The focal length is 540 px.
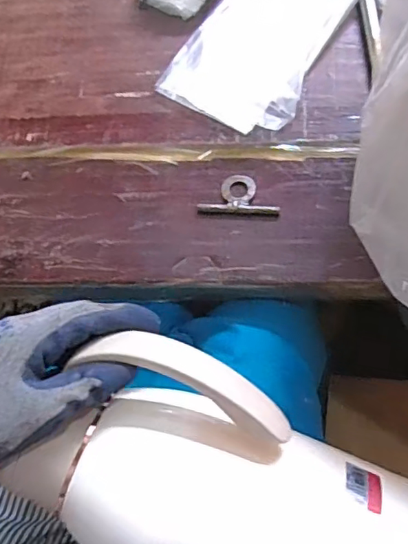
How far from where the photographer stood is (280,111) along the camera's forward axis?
485mm

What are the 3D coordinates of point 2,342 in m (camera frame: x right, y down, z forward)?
(-0.119, 0.042, 0.328)

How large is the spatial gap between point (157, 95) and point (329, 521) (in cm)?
39.5

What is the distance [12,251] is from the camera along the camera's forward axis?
1.601 ft

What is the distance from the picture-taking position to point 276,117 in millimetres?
490

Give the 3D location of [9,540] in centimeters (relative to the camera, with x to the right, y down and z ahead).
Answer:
(-14.8, 20.6, 42.8)

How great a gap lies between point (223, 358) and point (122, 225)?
152 millimetres

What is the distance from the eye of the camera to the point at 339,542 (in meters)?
0.331

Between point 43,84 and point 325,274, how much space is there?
1.087 ft

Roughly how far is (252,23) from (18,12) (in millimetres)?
245

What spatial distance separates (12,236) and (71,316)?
7.40 inches

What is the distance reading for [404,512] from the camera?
0.340 m

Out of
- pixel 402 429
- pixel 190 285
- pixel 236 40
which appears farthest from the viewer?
pixel 402 429

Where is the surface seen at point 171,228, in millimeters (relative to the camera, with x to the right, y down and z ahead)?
(-28, -39, 481)

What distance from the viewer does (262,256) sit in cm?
46.7

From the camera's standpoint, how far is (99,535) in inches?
13.37

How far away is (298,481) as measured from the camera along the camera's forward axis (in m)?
0.345

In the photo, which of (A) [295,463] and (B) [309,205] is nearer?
(A) [295,463]

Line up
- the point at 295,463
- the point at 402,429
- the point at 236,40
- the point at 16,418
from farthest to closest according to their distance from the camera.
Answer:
the point at 402,429 > the point at 236,40 > the point at 295,463 > the point at 16,418

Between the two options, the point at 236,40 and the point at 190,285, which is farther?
the point at 236,40

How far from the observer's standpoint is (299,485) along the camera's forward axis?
1.130ft

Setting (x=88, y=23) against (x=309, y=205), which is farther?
(x=88, y=23)

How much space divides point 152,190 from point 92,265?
0.283 feet
